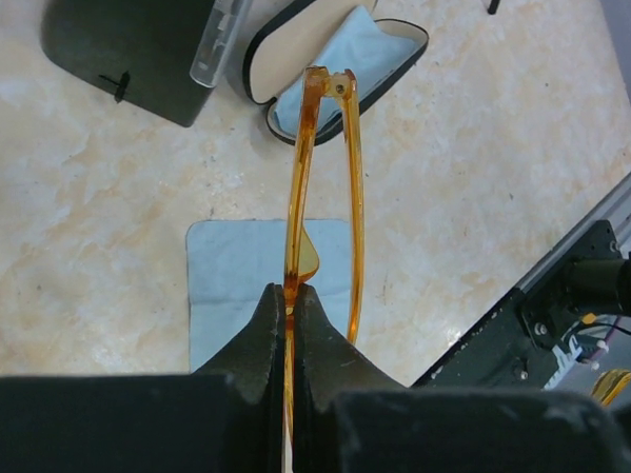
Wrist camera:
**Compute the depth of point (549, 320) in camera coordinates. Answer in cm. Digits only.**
51.8

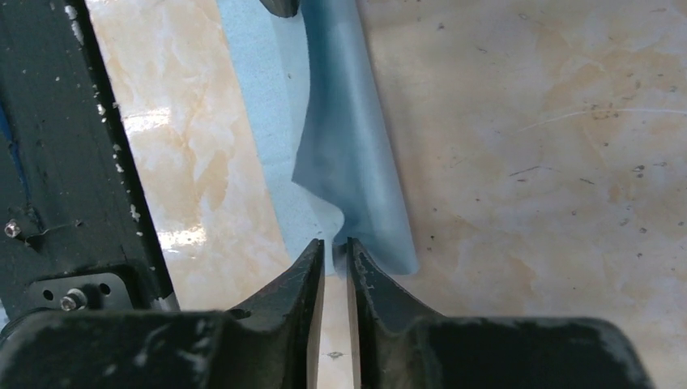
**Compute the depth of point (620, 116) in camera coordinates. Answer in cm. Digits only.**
12.8

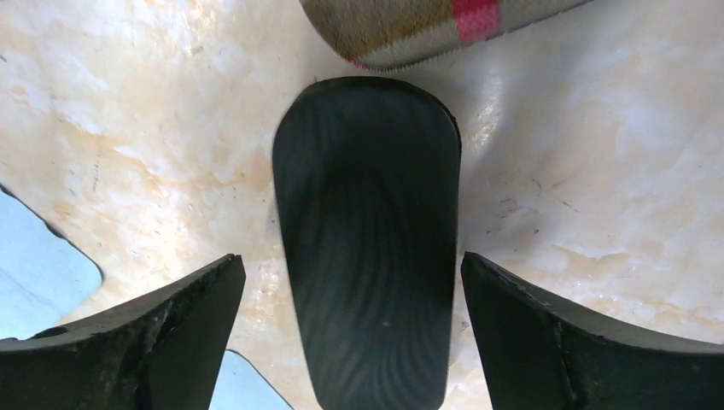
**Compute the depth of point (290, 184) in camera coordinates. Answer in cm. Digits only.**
12.2

